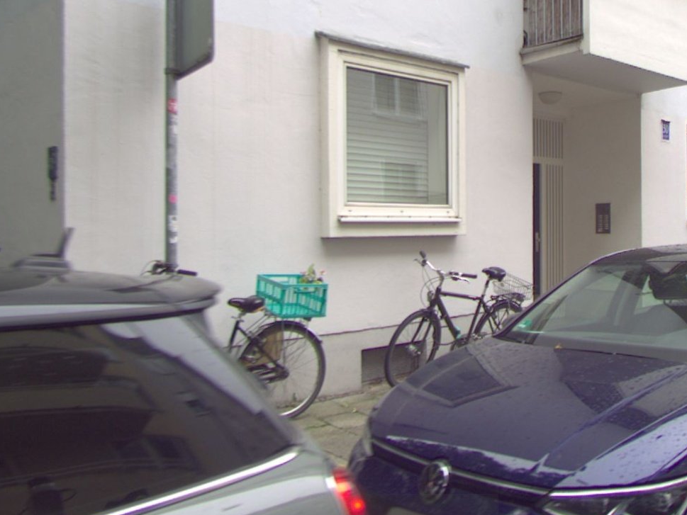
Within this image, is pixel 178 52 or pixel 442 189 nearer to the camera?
pixel 178 52

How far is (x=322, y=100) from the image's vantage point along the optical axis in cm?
588

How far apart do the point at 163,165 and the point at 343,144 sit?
6.04 ft

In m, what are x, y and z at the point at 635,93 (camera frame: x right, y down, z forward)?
(3.79, -2.06, 8.66)

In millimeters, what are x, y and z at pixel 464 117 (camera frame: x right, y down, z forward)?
(1177, -1298, 6665)

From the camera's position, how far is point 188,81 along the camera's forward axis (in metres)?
5.26

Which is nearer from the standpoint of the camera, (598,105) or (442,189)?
(442,189)

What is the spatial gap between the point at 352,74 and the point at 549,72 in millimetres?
2585

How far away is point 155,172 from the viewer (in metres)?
5.14

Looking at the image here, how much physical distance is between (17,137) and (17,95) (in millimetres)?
301

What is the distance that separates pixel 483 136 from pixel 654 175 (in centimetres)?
330

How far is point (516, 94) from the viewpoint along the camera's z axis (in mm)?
7271

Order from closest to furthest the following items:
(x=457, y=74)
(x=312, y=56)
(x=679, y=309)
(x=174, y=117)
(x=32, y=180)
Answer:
1. (x=679, y=309)
2. (x=174, y=117)
3. (x=32, y=180)
4. (x=312, y=56)
5. (x=457, y=74)

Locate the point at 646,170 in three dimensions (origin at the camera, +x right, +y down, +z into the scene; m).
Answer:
(3.98, -1.09, 8.78)

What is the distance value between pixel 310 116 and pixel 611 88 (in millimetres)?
4543

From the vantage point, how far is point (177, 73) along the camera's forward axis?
4941 millimetres

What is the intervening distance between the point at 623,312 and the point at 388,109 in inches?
123

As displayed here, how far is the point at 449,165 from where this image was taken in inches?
260

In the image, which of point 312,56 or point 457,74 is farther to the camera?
point 457,74

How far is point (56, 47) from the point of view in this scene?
193 inches

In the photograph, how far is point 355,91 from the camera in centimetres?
644

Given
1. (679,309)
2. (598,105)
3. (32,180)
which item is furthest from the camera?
(598,105)

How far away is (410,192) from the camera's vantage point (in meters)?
6.84
